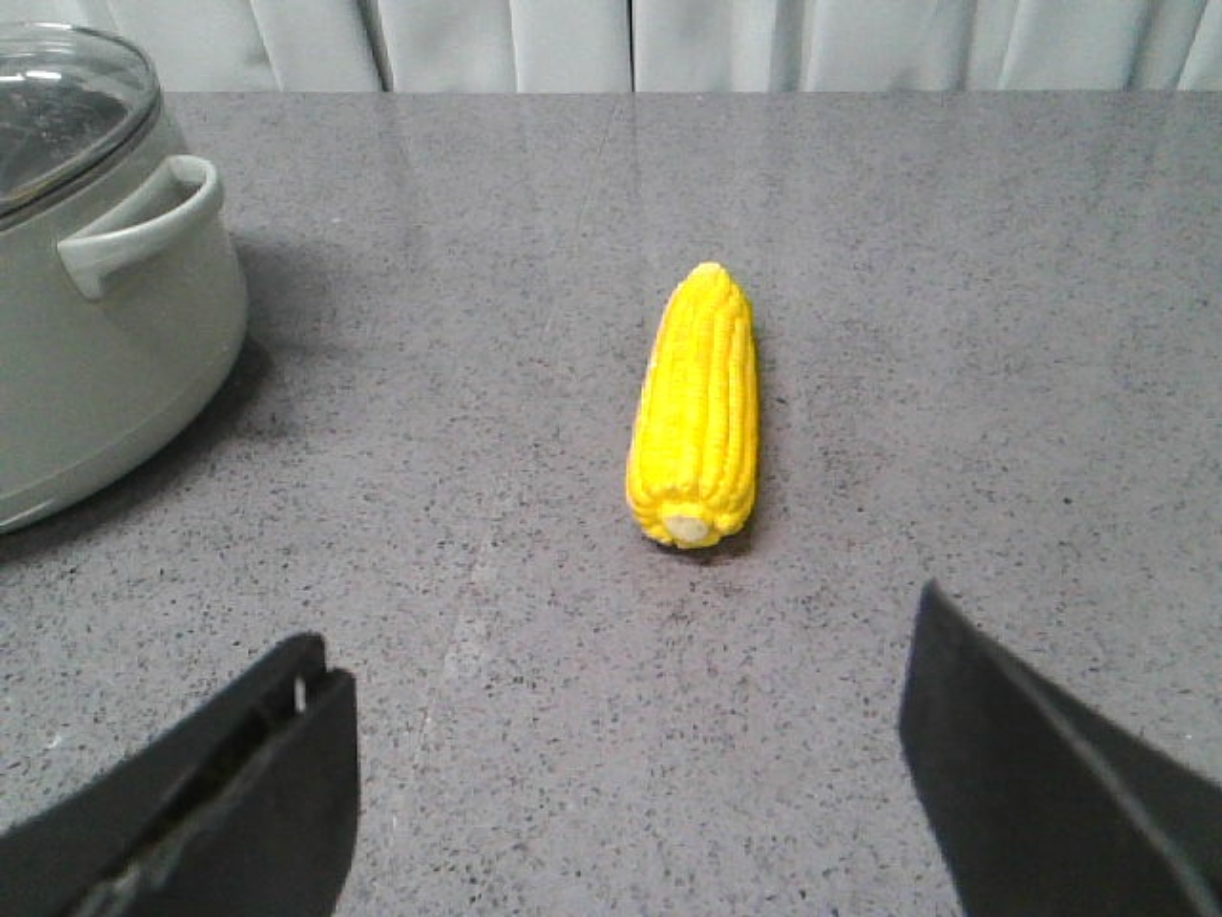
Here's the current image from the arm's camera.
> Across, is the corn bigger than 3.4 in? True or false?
false
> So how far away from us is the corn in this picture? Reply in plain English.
Depth: 14.7 in.
